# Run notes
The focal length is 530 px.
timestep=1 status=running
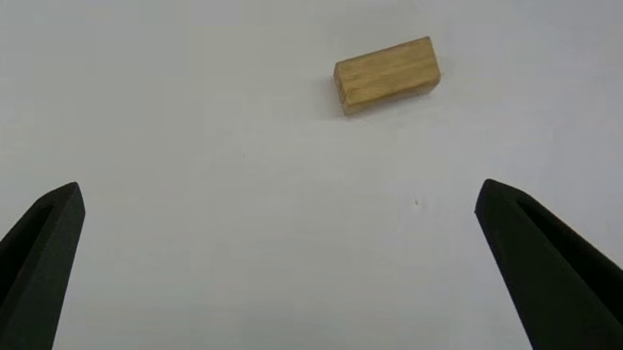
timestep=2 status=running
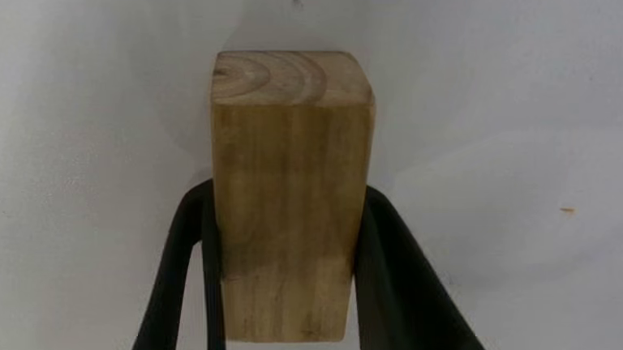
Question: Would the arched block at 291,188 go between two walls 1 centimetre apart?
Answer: no

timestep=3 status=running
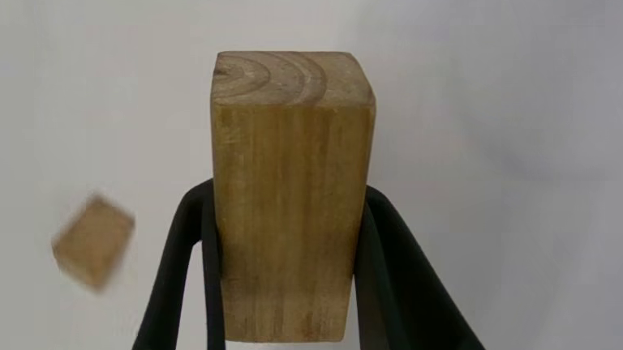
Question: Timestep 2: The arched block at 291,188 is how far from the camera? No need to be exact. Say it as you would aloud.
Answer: ten centimetres

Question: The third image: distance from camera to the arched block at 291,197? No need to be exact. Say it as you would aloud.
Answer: ten centimetres

